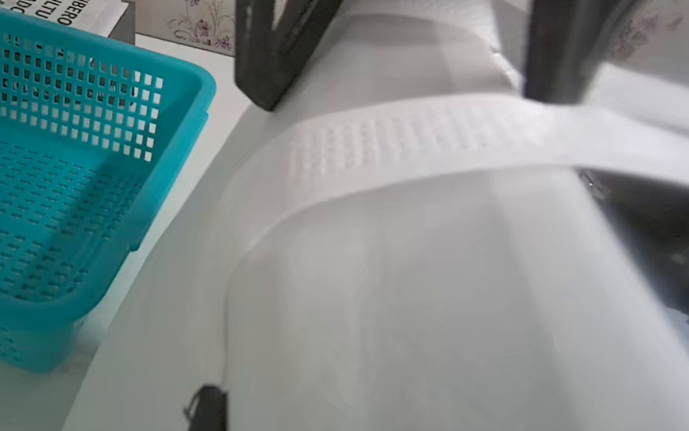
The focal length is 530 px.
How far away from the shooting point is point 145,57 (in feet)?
1.38

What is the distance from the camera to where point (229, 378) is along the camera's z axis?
0.289ft

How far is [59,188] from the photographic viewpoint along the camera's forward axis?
1.392 feet

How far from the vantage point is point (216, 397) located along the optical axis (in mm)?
87

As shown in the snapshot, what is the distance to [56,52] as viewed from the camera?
41.9cm

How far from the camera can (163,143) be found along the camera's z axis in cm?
45.8

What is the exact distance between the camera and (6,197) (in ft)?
1.31

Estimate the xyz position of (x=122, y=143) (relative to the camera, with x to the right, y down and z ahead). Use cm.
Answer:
(-20.8, -6.1, 46.3)

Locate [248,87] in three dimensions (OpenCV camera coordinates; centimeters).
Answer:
(-2.4, -3.0, 12.7)

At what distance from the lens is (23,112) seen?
0.45 metres

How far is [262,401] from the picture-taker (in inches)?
3.15

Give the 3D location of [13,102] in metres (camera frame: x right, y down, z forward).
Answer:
(-0.315, -0.097, 0.445)
